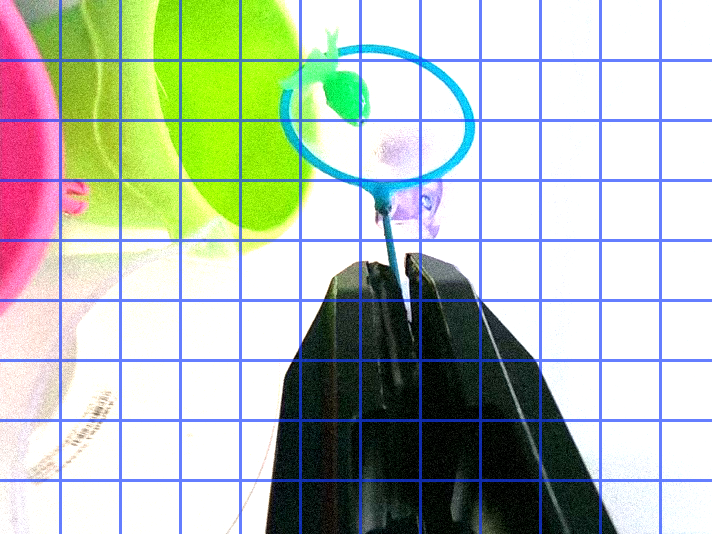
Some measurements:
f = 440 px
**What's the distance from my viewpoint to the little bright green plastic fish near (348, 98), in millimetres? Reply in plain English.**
179 mm from the camera.

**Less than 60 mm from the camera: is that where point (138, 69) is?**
No.

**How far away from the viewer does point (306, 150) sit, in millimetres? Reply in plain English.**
I'd estimate 173 mm.

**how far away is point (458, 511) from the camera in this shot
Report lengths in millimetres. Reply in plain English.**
61 mm or so.

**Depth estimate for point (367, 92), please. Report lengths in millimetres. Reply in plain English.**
The depth is 182 mm.

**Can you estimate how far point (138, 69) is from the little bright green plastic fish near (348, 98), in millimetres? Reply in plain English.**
About 79 mm apart.

